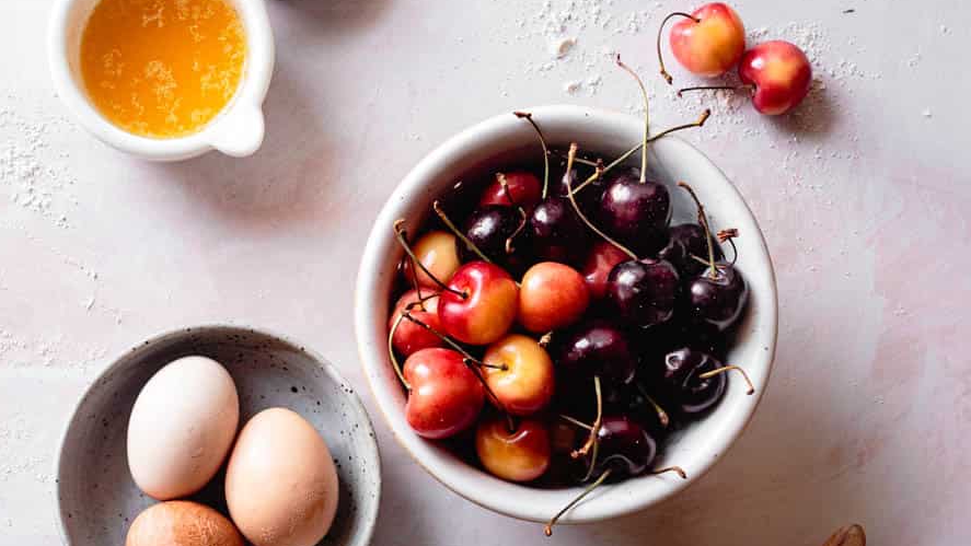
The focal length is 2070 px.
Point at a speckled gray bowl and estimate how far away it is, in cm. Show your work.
Position in the image: (123, 501)
Endpoints: (59, 501), (374, 453)
Apparent span = sqrt((374 - 59)^2 + (501 - 453)^2) = 319 px
Physical span: about 13.0 cm
Depth = focal length * physical span / apparent span = 2070 * 13.0 / 319 = 84.4 cm
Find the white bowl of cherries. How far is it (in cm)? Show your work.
Position in the image: (568, 314)
Endpoints: (355, 317), (776, 310)
Apparent span = sqrt((776 - 355)^2 + (317 - 310)^2) = 421 px
Physical span: about 15.6 cm
Depth = focal length * physical span / apparent span = 2070 * 15.6 / 421 = 76.7 cm
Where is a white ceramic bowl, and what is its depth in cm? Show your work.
Position in the image: (524, 152)
Endpoints: (430, 152), (714, 463)
Apparent span = sqrt((714 - 430)^2 + (463 - 152)^2) = 421 px
Physical span: about 15.7 cm
Depth = focal length * physical span / apparent span = 2070 * 15.7 / 421 = 77.2 cm
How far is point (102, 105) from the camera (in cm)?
85.6
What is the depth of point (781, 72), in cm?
85.7
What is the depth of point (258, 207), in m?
0.881
